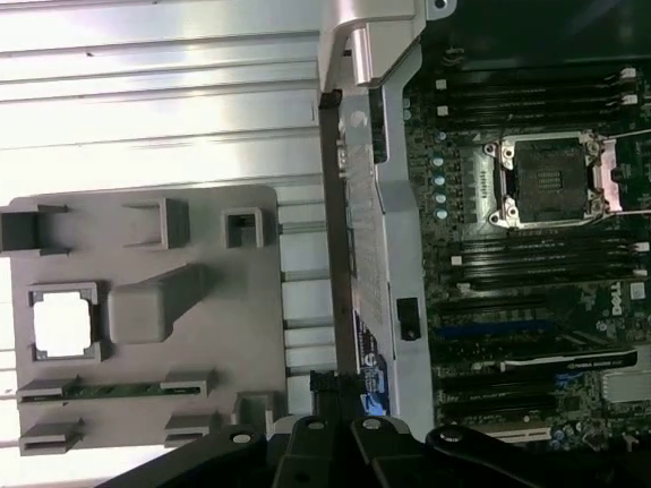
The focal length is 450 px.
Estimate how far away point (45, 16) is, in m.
0.366
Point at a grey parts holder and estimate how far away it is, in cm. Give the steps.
Pixel: (208, 330)
Opposite edges: (14, 325), (281, 310)
Span in pixels = √((281 - 14)² + (325 - 310)²) = 267 px
Actual span ≈ 21.7 cm
Depth = focal length · actual span / span in pixels = 450 · 21.7 / 267 = 36.6 cm
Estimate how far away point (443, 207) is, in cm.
35.6
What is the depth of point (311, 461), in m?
0.095
